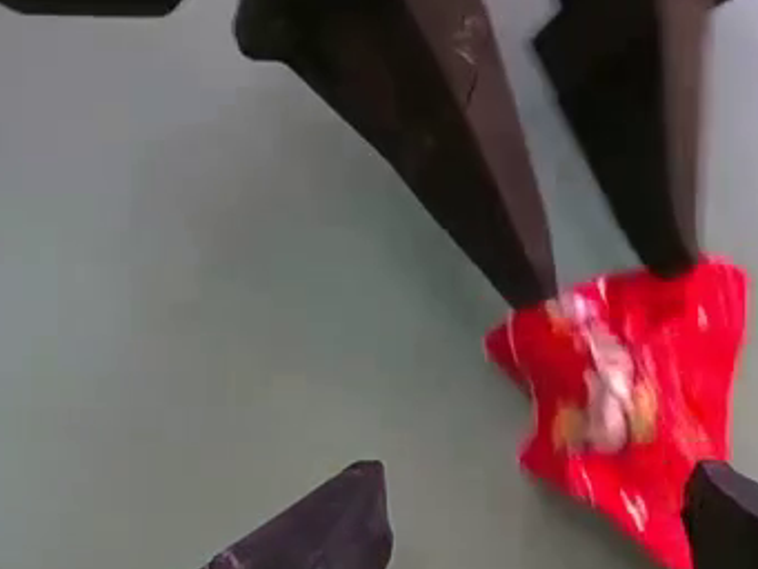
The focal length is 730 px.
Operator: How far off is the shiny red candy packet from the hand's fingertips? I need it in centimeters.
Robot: Around 4.2 centimeters
